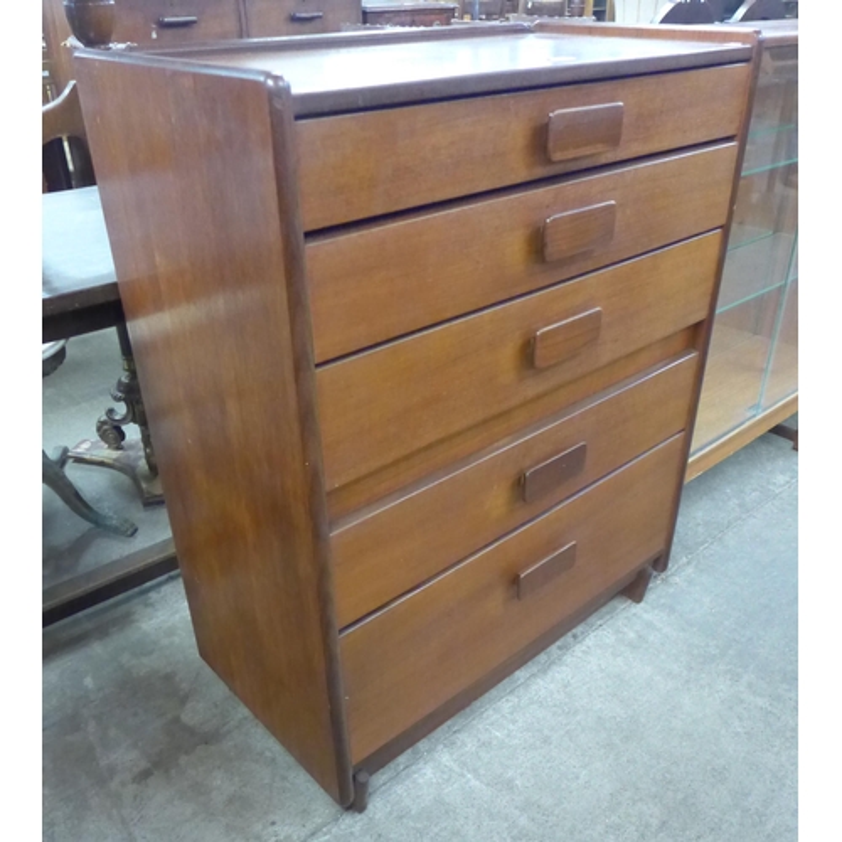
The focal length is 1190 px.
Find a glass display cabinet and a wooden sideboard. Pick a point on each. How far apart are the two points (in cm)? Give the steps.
Glass display cabinet: at (758, 273), depth ≈ 226.7 cm
Wooden sideboard: at (413, 346), depth ≈ 138.6 cm
Difference in the image plane ≈ 68.3 cm
Depth difference = 226.7 - 138.6 = 88.1 cm
Total distance = sqrt(difference in the image plane^2 + depth difference^2) = sqrt(68.3^2 + 88.1^2) = 111.5 cm
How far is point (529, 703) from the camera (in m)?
1.838
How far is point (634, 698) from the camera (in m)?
1.849
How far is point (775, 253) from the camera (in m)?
2.262
